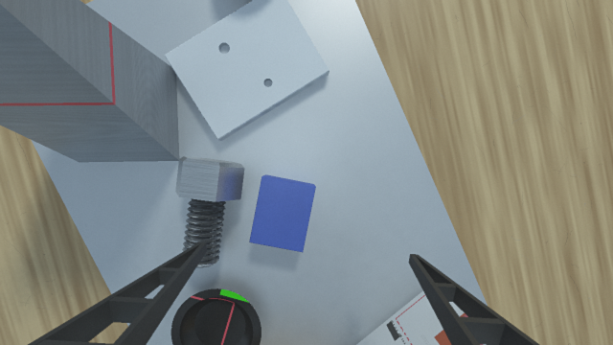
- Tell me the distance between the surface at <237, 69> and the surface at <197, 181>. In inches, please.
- 2.7 inches.
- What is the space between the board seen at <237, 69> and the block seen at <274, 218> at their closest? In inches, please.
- 1.2 inches.
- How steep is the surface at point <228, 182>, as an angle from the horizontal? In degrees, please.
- 60°.
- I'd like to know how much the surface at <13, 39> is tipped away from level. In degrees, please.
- 67°.
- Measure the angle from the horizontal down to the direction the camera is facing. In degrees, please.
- 87°.
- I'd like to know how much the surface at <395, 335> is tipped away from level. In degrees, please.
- 90°.
